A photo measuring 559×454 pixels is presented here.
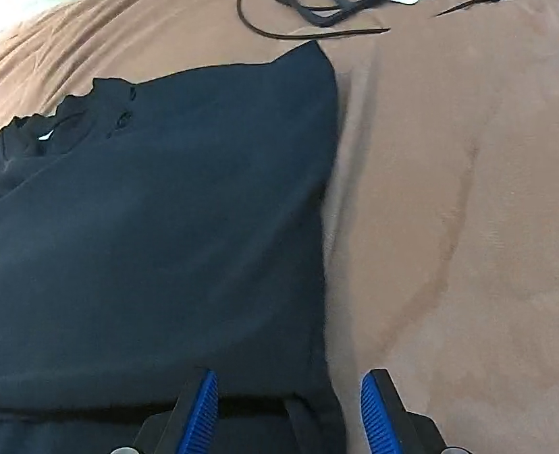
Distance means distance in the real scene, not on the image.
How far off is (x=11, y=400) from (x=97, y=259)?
4.58 inches

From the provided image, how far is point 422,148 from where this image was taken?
0.901 ft

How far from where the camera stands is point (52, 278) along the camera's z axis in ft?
0.92

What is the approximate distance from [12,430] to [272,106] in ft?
0.97

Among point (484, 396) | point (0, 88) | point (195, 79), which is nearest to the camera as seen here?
point (484, 396)

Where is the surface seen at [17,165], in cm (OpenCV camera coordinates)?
(-27.7, -7.2, 38.9)

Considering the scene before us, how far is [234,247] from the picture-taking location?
0.25 m

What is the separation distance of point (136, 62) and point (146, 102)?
10.0 cm

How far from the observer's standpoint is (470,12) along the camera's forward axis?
1.079 ft

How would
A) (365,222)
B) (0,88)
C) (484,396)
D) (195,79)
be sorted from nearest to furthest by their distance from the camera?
(484,396) → (365,222) → (195,79) → (0,88)

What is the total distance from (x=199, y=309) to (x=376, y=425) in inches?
5.85

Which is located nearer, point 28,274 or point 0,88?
point 28,274

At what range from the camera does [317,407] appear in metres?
0.19

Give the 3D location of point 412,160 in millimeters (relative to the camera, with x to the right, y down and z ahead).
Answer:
(88, -45, 271)

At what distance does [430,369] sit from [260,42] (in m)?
0.32

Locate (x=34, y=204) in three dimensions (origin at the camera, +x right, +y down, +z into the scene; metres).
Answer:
(-0.218, -0.025, 0.335)

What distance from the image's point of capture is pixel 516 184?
233 millimetres

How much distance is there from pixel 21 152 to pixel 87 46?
0.19 meters

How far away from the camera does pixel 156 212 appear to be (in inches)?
11.15

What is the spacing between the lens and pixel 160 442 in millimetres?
81

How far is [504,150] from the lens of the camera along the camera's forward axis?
0.25m

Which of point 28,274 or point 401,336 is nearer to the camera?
point 401,336

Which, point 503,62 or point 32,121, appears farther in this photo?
point 32,121
